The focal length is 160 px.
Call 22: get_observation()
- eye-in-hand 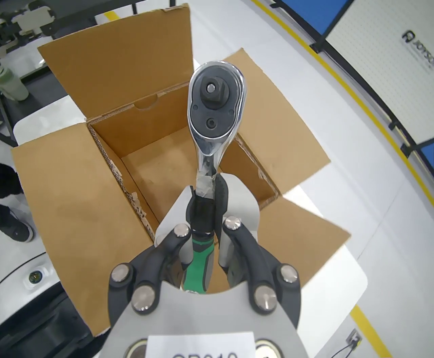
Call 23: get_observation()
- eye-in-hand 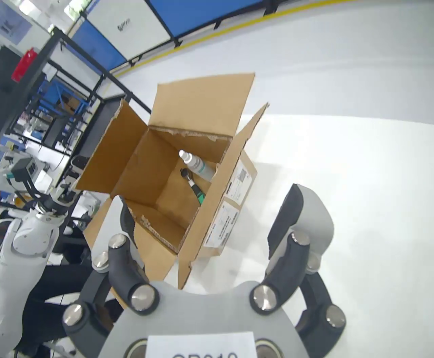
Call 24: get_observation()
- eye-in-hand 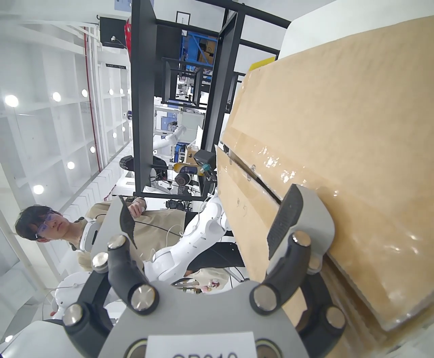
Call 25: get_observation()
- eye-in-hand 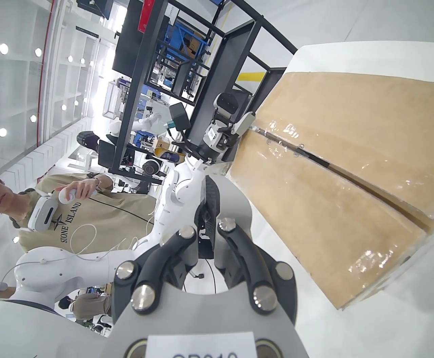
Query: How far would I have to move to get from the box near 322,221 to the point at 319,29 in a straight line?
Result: approximately 177.2cm
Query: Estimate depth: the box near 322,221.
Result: approximately 20.2cm
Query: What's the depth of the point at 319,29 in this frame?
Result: approximately 121.6cm
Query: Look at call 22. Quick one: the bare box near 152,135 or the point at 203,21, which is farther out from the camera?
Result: the point at 203,21
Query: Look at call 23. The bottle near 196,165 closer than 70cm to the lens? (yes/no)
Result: yes
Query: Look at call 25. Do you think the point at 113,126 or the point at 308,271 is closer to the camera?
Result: the point at 308,271
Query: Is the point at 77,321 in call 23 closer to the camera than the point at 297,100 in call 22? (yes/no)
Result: yes
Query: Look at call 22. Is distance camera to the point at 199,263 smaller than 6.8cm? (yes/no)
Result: no
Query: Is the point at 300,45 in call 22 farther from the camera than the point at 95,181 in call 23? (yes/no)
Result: yes
